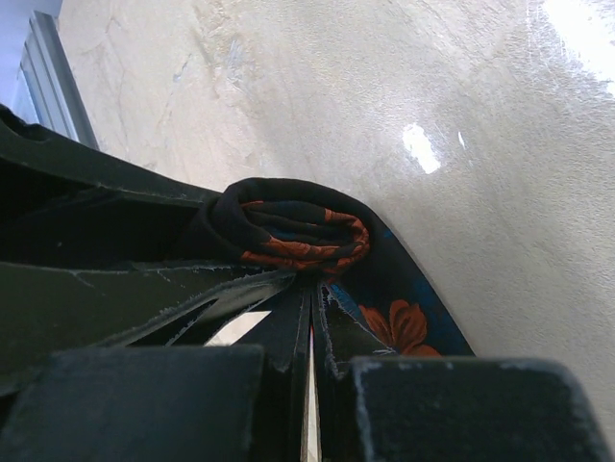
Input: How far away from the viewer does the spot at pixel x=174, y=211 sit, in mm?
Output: around 103 mm
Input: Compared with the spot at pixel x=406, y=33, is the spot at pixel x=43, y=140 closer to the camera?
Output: yes
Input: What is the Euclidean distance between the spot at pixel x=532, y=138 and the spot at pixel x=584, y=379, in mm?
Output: around 79 mm
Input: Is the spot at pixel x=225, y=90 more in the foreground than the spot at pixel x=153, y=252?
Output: no
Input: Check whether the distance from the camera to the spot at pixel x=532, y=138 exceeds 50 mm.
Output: yes
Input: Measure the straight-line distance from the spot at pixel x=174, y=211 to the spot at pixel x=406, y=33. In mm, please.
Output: around 111 mm
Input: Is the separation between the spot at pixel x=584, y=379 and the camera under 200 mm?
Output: yes
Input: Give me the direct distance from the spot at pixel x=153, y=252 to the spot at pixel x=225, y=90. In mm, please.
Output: around 138 mm
